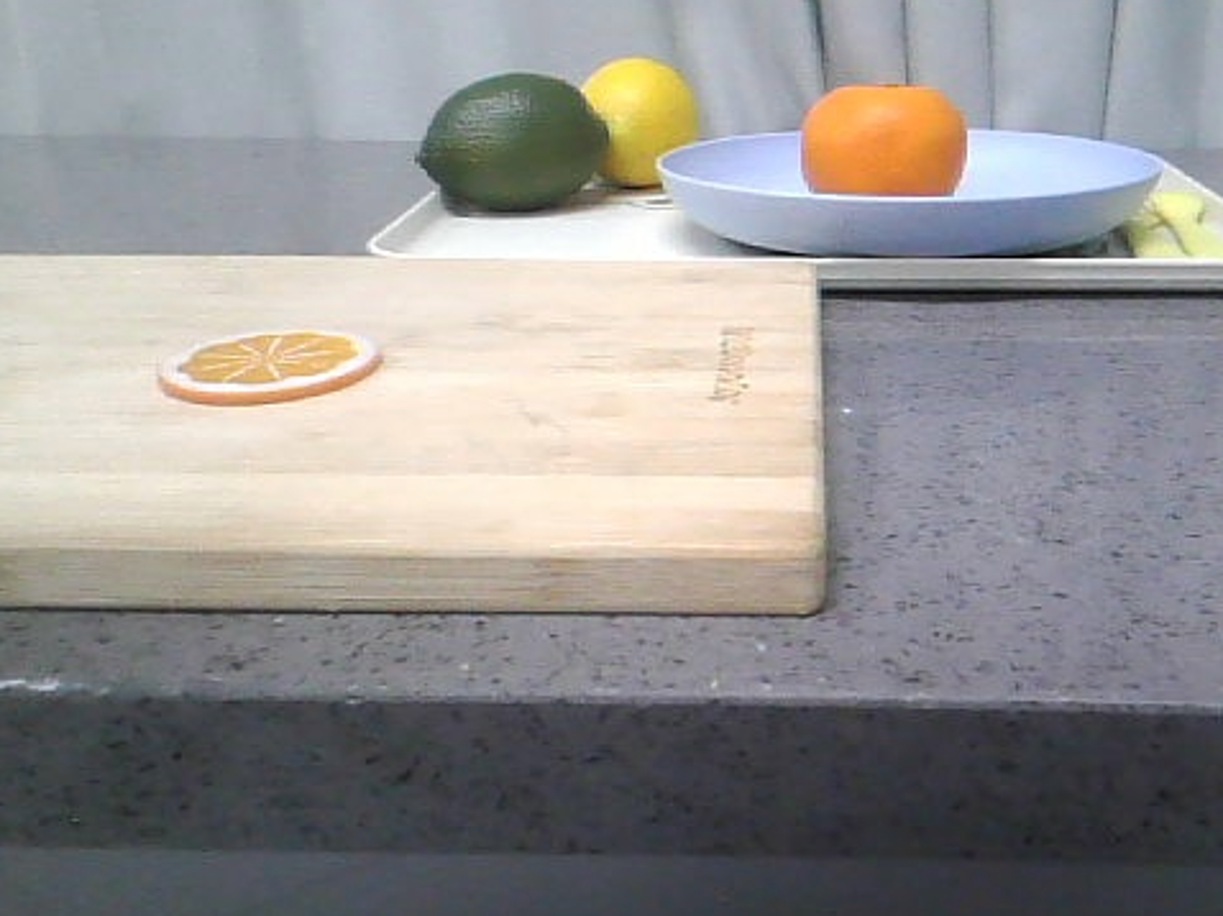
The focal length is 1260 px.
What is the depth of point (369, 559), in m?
0.266
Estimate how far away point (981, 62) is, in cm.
80.6
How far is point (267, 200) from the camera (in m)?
0.855
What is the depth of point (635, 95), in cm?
64.4
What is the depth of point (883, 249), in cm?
48.0
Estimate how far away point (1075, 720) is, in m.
0.245
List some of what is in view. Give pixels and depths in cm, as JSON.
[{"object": "green lime", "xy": [525, 139], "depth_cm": 59.0}]
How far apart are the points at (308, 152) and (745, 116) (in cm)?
29.6
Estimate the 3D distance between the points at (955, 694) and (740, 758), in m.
0.044
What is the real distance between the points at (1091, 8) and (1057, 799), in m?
0.666
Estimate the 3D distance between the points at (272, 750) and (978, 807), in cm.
14.2
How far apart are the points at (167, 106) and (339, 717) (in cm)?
73.4
